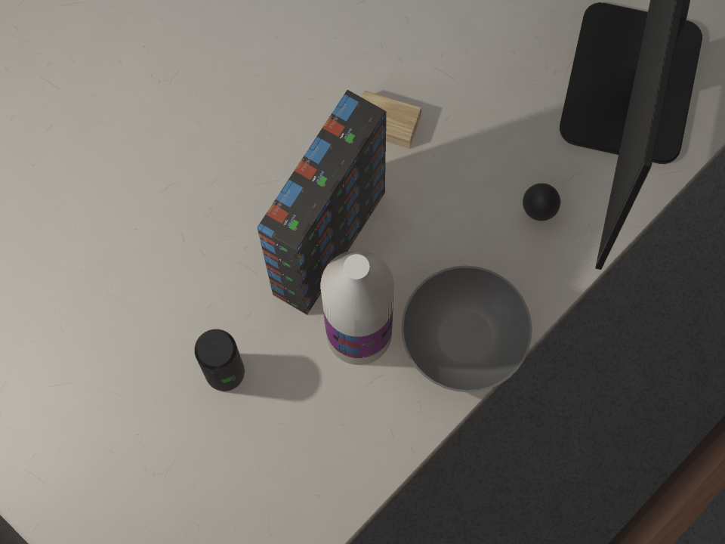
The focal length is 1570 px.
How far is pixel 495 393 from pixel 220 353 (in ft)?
3.260

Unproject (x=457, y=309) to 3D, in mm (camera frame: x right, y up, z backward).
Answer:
(127, -50, -2104)

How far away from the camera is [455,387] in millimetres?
2040

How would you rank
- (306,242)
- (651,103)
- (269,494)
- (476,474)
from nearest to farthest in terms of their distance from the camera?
(651,103)
(306,242)
(269,494)
(476,474)

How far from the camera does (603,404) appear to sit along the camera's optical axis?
111.86 inches

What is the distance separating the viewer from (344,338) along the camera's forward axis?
1.959 metres

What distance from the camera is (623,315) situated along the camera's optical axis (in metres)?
2.888

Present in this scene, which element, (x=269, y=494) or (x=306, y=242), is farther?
(x=269, y=494)

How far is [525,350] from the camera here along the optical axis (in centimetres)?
204.6

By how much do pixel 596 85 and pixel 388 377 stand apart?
1.662ft

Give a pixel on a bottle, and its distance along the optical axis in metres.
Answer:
[358, 306], 1.847 metres

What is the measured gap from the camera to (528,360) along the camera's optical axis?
2.866 metres

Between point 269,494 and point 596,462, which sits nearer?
point 269,494

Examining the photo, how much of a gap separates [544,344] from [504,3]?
0.831m

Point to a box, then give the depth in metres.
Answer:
[325, 201], 1.841 metres

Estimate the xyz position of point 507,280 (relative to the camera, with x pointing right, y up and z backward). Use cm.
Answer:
(19.2, -1.1, -206.9)

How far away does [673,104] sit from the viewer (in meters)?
2.179

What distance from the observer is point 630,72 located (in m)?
2.193

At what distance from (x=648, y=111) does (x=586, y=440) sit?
1183 mm
